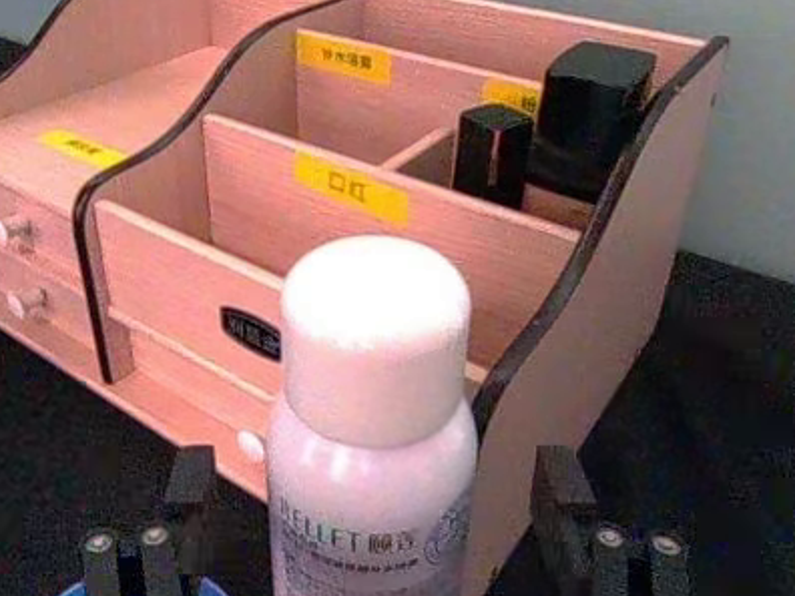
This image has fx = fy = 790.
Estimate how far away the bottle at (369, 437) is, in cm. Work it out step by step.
True size ≈ 4.1 cm
Endpoints: (268, 441), (475, 434)
Apparent size = √((475 − 268)² + (441 − 434)²) = 207 px
Depth = focal length × true size / apparent size = 790 × 4.1 / 207 = 15.6 cm
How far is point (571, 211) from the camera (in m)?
0.256
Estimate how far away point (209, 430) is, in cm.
30.1
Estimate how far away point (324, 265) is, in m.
0.148
